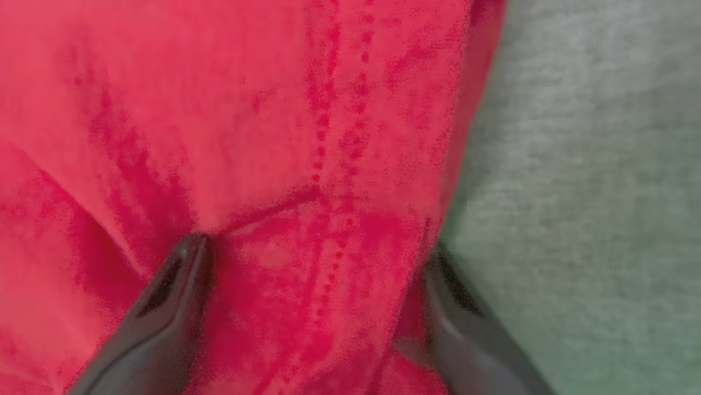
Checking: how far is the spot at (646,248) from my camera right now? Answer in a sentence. It's about 8.2 cm away.
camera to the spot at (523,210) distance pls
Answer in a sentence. I'd estimate 8.7 cm.
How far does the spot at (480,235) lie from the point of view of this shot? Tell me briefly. Looks like 9.0 cm.
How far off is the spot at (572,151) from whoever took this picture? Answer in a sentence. That's 8.4 cm.
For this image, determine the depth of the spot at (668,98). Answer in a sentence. I'd say 7.8 cm.
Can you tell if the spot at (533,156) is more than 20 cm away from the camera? no
